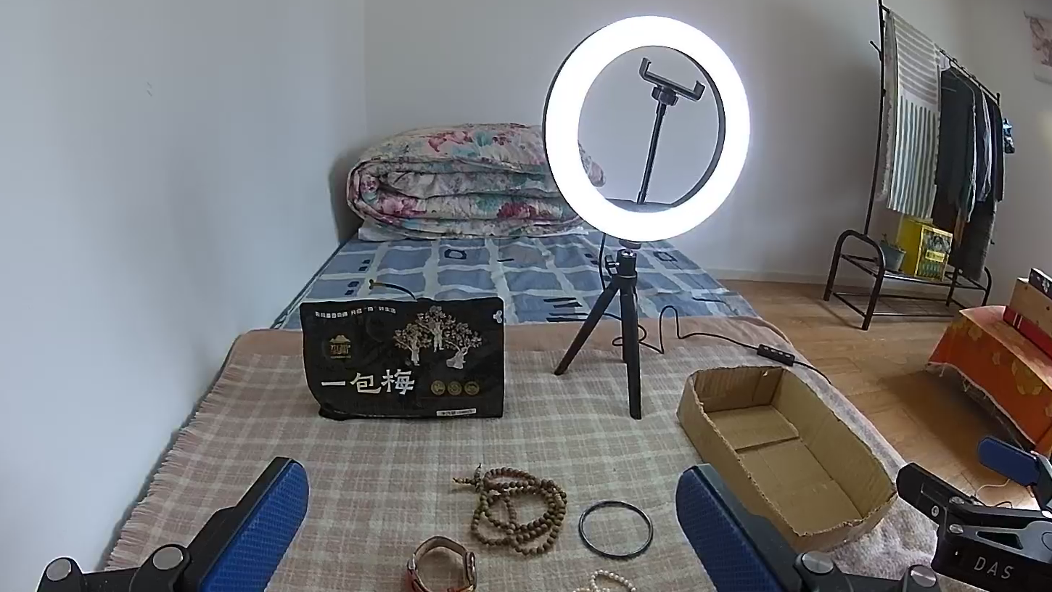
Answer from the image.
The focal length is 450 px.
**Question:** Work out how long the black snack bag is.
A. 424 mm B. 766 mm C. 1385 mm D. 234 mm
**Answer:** D

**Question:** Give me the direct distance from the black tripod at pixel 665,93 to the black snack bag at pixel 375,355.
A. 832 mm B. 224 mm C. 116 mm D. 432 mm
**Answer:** D

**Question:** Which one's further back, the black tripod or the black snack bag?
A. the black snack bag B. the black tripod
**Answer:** A

